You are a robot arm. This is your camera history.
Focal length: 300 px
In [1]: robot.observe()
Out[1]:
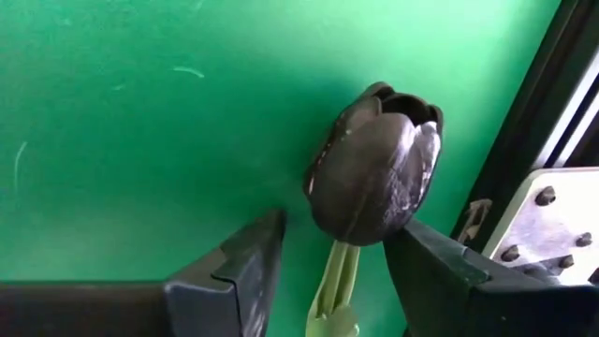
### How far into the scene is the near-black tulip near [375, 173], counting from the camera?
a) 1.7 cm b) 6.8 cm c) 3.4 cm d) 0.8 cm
b) 6.8 cm

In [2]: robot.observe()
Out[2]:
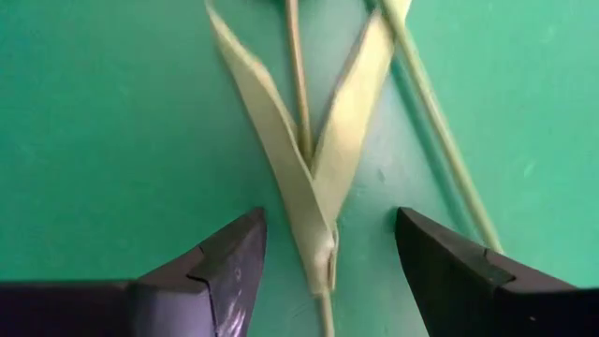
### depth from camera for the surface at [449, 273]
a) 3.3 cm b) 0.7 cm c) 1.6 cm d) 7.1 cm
d) 7.1 cm

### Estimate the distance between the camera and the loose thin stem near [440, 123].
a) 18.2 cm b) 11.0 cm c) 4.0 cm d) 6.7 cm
b) 11.0 cm

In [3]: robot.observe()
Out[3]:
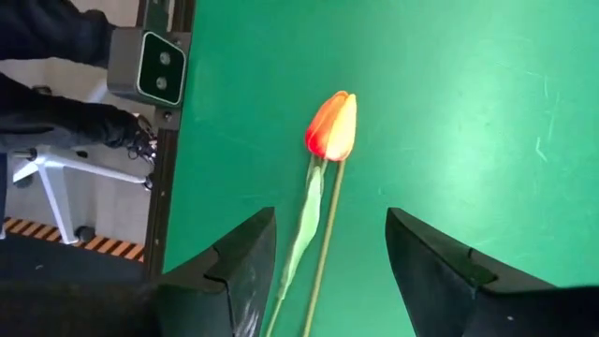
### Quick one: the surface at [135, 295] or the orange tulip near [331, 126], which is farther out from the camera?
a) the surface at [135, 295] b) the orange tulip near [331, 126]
b) the orange tulip near [331, 126]

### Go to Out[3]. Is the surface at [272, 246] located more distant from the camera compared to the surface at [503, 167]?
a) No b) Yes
a) No

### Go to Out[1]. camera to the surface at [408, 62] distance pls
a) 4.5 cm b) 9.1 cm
b) 9.1 cm

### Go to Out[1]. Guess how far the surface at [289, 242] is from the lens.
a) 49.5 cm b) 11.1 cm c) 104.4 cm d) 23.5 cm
b) 11.1 cm

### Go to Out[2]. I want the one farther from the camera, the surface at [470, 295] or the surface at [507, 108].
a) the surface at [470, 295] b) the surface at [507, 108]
b) the surface at [507, 108]

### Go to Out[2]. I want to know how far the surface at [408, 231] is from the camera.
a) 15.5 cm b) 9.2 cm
b) 9.2 cm

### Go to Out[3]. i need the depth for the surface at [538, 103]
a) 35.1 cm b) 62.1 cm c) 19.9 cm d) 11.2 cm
c) 19.9 cm

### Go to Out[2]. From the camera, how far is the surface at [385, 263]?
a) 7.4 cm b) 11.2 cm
b) 11.2 cm

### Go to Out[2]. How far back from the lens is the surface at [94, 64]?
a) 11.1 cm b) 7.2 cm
a) 11.1 cm

